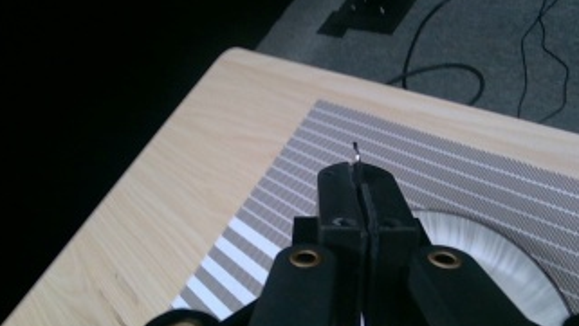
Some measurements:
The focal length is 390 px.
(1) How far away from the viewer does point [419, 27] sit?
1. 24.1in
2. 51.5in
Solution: 2. 51.5in
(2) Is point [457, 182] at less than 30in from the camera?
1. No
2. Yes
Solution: 2. Yes
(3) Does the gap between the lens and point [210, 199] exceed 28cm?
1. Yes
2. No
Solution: 1. Yes
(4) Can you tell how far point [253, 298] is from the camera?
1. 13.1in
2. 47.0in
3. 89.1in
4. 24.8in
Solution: 1. 13.1in
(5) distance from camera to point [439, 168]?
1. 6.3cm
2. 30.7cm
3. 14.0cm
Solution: 2. 30.7cm
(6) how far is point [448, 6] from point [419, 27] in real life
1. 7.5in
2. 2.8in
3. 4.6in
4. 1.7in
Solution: 3. 4.6in
